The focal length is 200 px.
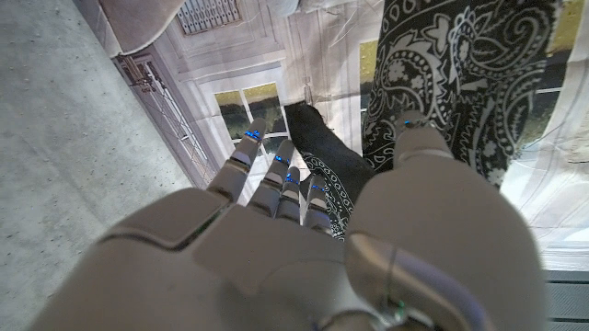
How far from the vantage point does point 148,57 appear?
46.1 cm

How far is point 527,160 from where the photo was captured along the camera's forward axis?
425mm

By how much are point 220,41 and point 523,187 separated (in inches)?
28.78

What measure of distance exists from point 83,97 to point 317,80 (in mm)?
565

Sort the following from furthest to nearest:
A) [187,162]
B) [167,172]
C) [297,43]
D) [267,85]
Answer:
[167,172] → [187,162] → [267,85] → [297,43]

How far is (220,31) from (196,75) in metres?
0.116

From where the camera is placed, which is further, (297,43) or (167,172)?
(167,172)

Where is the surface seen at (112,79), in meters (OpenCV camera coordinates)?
(-0.512, -0.239, 0.566)

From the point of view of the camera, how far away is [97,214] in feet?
1.689

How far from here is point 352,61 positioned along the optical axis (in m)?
0.418

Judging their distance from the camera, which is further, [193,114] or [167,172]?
[167,172]

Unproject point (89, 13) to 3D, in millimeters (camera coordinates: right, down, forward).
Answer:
(-427, -302, 419)

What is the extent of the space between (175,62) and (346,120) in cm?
41.8

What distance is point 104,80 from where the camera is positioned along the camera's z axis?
54.4 centimetres

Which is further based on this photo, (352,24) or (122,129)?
(122,129)

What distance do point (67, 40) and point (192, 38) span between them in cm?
30.2

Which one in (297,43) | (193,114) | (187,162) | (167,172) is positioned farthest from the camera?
(167,172)

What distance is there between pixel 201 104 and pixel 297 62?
273mm

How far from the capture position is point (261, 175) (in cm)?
65.6

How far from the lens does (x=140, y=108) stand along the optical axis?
64.3 cm

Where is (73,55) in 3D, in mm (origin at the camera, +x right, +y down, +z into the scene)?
(-526, -254, 479)

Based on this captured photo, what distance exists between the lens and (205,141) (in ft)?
1.964

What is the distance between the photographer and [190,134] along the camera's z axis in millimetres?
583
